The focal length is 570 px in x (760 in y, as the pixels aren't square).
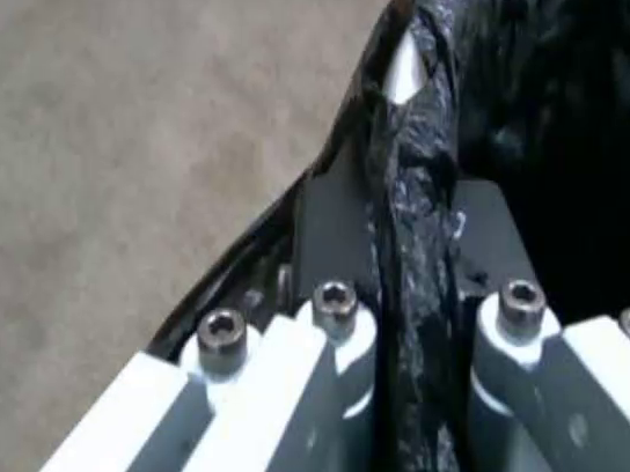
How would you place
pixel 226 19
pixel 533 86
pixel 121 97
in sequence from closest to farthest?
pixel 533 86, pixel 121 97, pixel 226 19

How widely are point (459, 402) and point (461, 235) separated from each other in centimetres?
2.3

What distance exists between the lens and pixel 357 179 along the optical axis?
0.12 metres

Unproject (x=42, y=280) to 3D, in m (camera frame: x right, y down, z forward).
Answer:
(-0.249, 0.030, 0.532)

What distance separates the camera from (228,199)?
27.40 inches

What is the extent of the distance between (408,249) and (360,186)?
0.02 m

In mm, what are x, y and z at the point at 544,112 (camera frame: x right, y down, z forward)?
(78, -31, 186)

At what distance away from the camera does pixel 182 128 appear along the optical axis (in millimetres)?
728

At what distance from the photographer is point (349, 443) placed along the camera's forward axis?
90 mm

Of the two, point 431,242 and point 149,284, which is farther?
point 149,284

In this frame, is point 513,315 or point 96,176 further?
point 96,176

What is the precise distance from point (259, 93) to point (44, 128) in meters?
0.32

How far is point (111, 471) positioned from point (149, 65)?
0.76m

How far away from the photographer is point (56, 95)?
2.176 ft

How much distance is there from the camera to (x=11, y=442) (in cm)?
45.0

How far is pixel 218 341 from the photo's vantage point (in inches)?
3.44

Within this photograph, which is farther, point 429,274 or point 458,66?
point 458,66

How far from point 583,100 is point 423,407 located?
0.14 m

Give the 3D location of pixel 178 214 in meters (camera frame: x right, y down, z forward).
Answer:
(-0.152, -0.020, 0.647)

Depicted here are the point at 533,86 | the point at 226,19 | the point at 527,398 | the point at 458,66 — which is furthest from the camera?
the point at 226,19

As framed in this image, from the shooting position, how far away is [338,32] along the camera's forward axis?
42.13 inches

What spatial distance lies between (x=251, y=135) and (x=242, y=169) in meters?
0.06

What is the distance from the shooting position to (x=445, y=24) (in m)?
0.12
